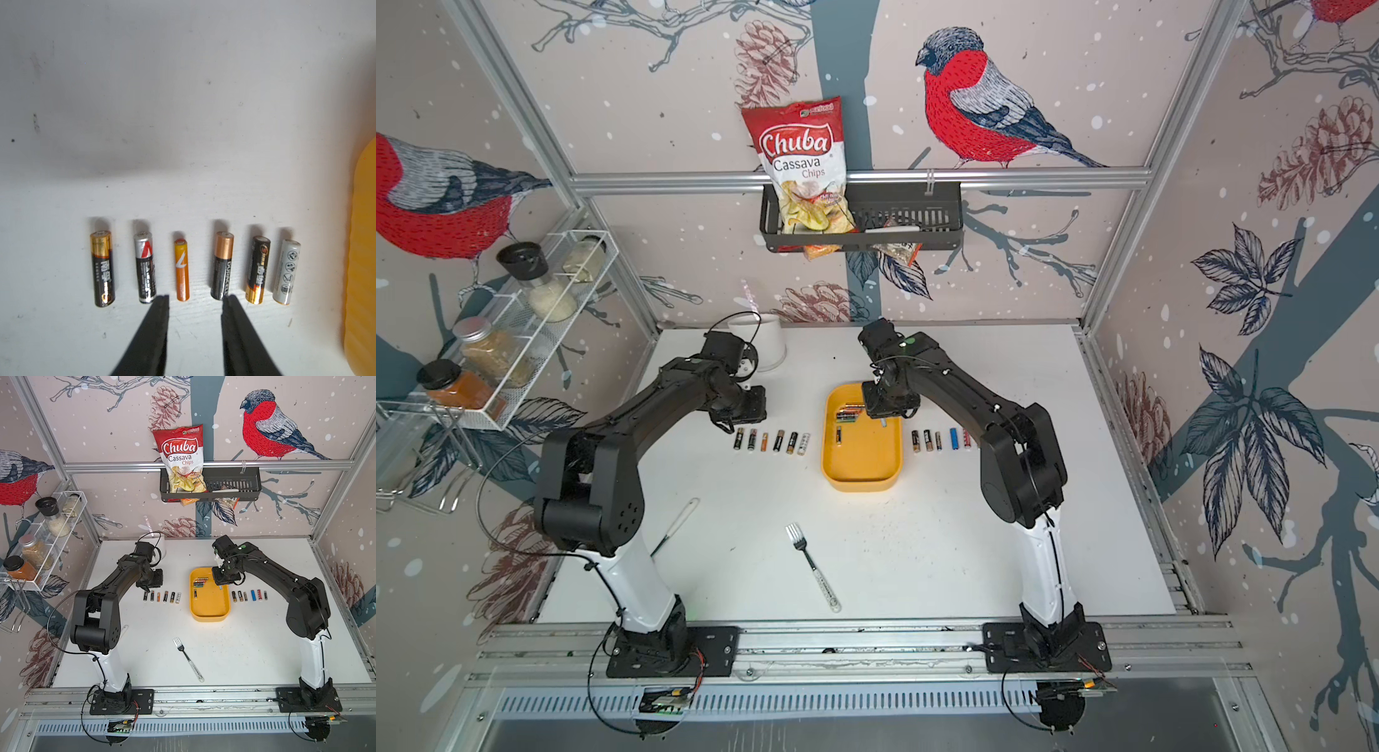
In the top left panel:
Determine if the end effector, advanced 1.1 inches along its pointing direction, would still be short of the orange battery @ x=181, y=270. yes
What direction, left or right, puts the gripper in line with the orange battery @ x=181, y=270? Horizontally, the orange battery @ x=181, y=270 is offset from the gripper to the left.
